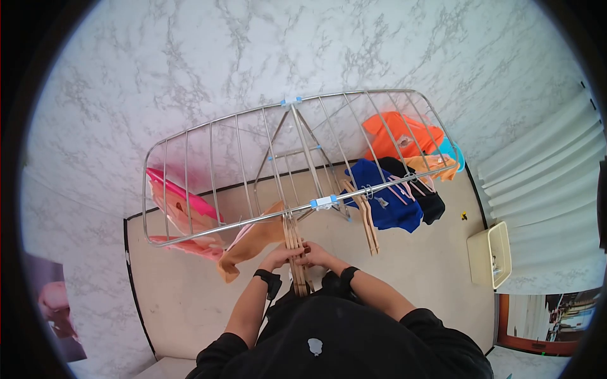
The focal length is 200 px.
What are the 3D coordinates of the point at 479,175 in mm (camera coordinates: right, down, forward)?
(1832, -319, 1597)

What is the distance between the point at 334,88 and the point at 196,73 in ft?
1.920

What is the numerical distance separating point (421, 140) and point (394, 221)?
22.82 inches

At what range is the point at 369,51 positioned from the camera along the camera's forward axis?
22.41 inches

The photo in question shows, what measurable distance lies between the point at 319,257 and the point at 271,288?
169 mm

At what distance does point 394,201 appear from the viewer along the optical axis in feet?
3.013

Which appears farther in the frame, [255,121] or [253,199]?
[253,199]

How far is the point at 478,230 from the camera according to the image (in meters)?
1.709

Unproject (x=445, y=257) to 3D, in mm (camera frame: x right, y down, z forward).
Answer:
(1314, 540, 1614)

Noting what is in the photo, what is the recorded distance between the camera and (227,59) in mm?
467

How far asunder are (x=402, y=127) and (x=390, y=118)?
104 millimetres

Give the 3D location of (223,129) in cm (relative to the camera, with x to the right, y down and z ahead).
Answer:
(-45.2, -36.4, 81.8)

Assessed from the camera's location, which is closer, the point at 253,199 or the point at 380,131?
the point at 380,131

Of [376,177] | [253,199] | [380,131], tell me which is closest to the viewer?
[376,177]

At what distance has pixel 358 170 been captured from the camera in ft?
2.787

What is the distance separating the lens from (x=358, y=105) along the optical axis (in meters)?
0.908

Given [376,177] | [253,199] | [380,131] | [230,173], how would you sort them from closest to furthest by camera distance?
[376,177]
[380,131]
[230,173]
[253,199]

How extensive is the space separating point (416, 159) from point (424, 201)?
0.223 m

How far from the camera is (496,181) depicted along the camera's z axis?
1365mm

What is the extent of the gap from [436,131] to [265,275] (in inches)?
46.46

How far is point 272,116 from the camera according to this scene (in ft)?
2.740

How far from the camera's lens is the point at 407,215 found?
0.909m

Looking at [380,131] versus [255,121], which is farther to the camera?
[380,131]
